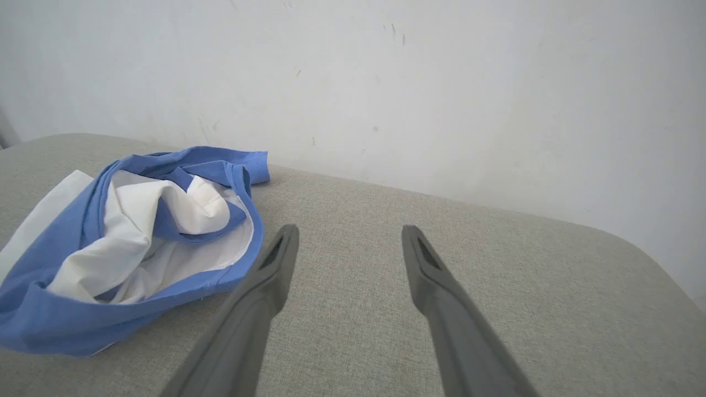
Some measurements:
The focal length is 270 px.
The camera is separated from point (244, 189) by 26 centimetres.
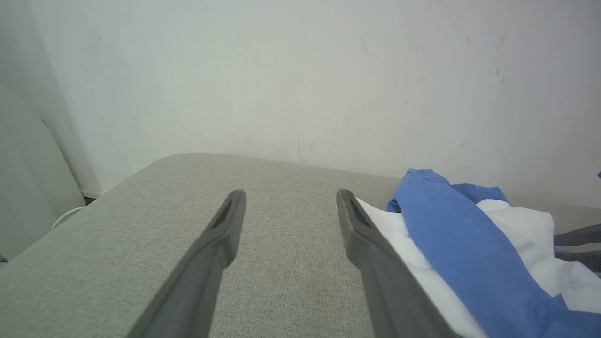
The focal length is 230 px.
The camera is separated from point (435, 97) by 51 centimetres.
